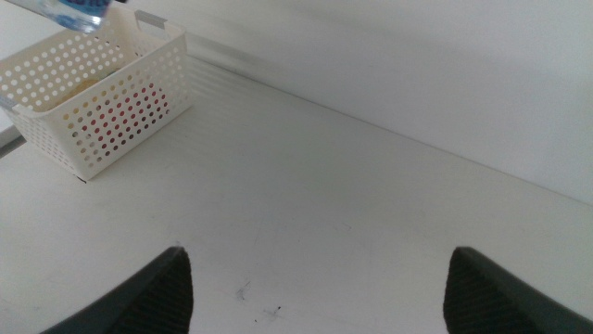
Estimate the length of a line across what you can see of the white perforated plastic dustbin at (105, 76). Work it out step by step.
True size ≈ 28.2 cm
Opposite edges: (23, 136), (176, 26)
Size in the image = √((176 - 23)² + (136 - 26)²) = 188 px
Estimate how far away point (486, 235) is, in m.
0.569
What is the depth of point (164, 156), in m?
0.686
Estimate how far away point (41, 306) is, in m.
0.509
